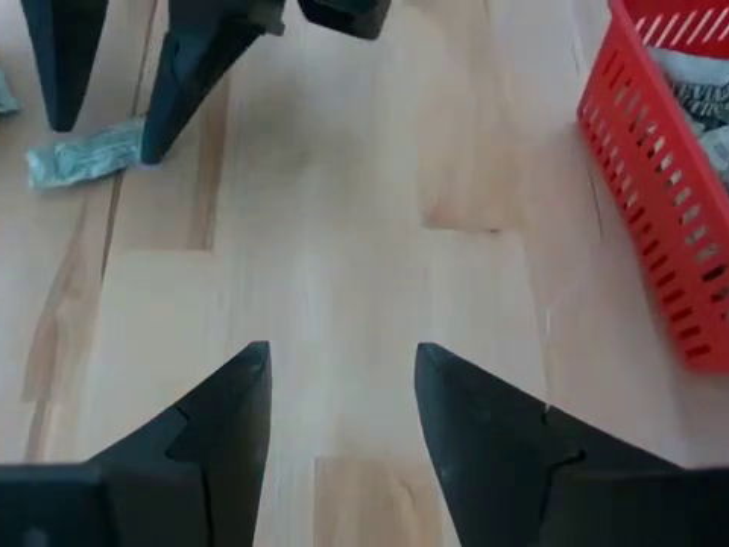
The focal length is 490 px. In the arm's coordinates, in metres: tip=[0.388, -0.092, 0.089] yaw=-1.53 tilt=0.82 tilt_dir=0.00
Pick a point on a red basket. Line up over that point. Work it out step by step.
Red basket: pixel (716, 287)
Where the gripper would land: (321, 427)
Offset right in the picture ~ 0.128 m
Offset up in the picture ~ 0.037 m
Picture right, in the arm's axes = (cos(yaw), sin(yaw)) = (cos(-1.53), sin(-1.53)) = (0.041, -0.999)
Picture up, in the arm's axes = (-sin(yaw), cos(yaw)) = (0.999, 0.041)
Move = offset right * picture right + offset up * picture up = 0.128 * (0.041, -0.999) + 0.037 * (0.999, 0.041) = (0.042, -0.126) m
Target = tip + move = (0.388, -0.092) + (0.042, -0.126) = (0.430, -0.218) m
Distance to move = sqrt(0.042**2 + (-0.126)**2) = 0.133 m
Lined up to begin with (within 0.02 m)? 0.133 >= 0.02, so no
